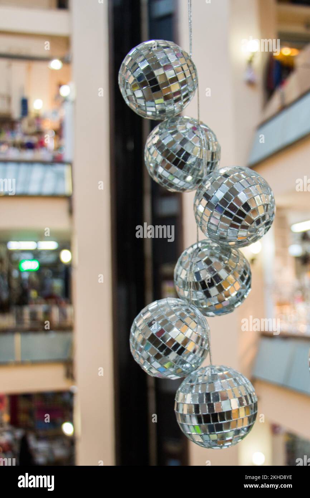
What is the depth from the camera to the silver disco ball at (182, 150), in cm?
77.1
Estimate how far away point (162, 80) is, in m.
0.733
